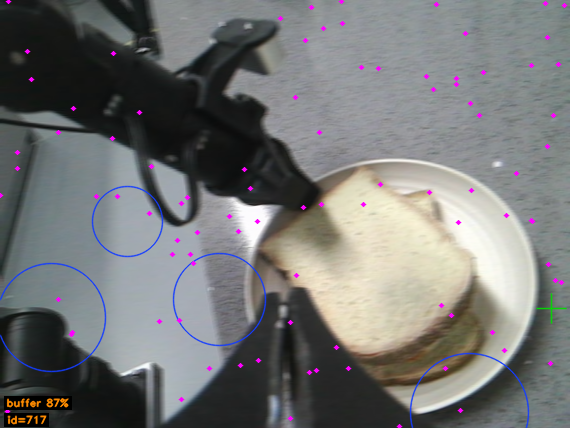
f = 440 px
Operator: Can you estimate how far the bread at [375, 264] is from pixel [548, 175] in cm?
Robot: 17.2 cm
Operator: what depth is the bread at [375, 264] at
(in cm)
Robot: 29.3 cm
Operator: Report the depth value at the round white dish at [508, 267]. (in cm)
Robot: 30.2 cm
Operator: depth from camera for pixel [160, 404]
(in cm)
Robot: 47.0 cm
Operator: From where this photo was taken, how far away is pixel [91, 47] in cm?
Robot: 23.2 cm
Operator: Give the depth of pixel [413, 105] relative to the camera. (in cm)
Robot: 46.7 cm
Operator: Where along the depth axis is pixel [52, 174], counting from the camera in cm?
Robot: 261.1 cm
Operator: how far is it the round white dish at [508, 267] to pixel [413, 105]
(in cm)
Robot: 22.1 cm
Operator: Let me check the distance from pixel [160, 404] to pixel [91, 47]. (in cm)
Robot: 38.0 cm
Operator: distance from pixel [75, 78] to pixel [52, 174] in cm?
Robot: 269.1 cm
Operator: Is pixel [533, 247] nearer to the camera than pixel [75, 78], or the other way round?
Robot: pixel [75, 78]
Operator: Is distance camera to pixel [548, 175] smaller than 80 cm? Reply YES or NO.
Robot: YES
